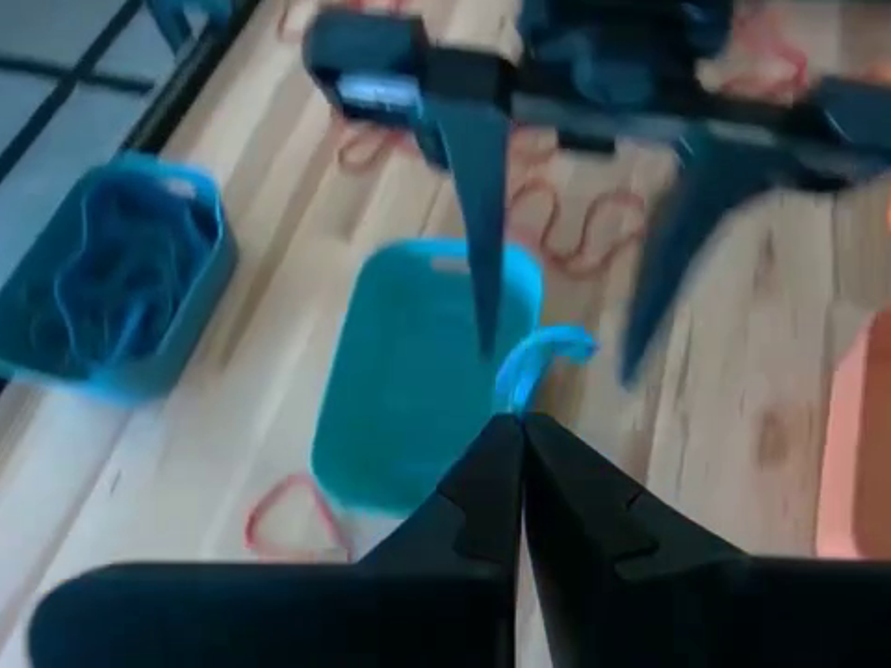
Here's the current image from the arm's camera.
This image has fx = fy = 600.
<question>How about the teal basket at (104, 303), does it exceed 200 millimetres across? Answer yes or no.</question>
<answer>No.</answer>
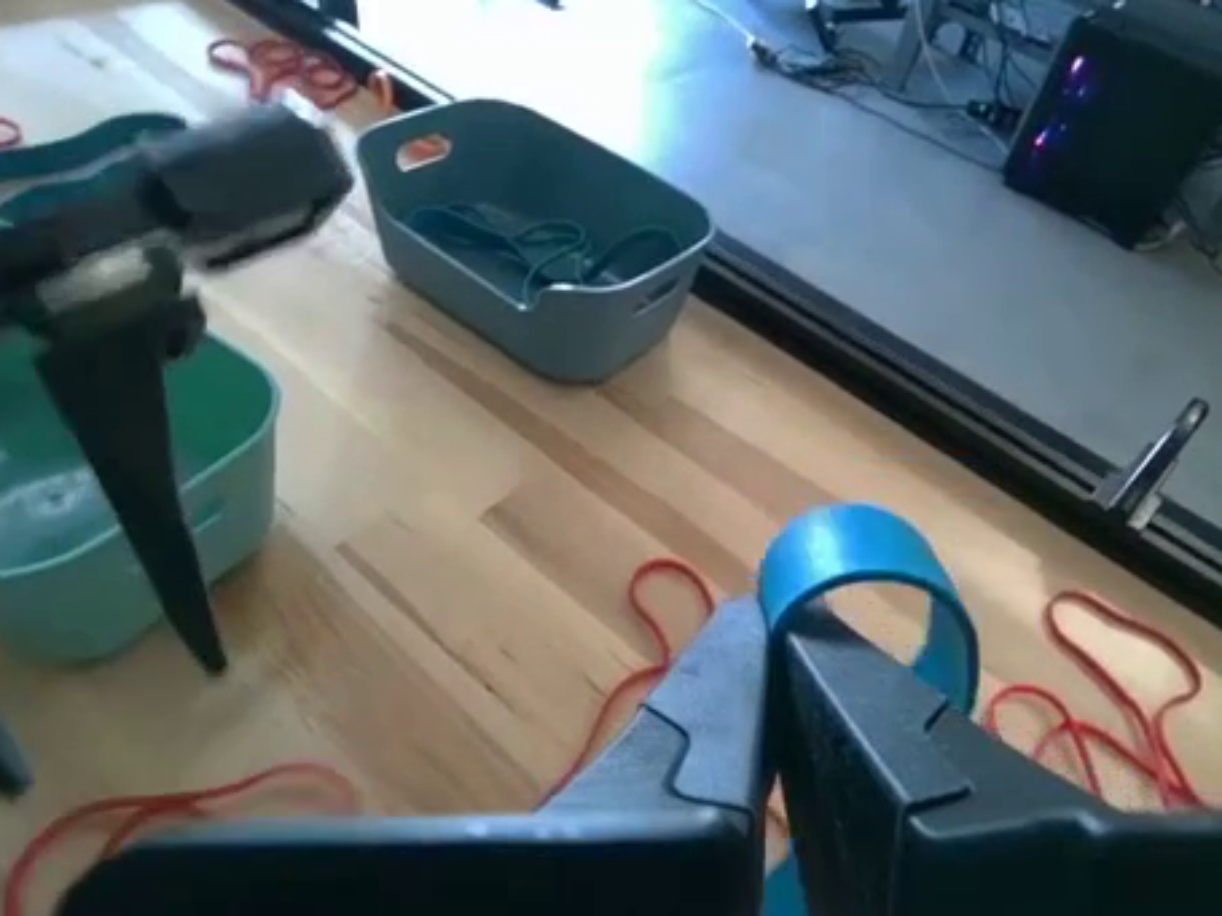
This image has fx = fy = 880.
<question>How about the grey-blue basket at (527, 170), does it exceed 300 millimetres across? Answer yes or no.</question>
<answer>No.</answer>
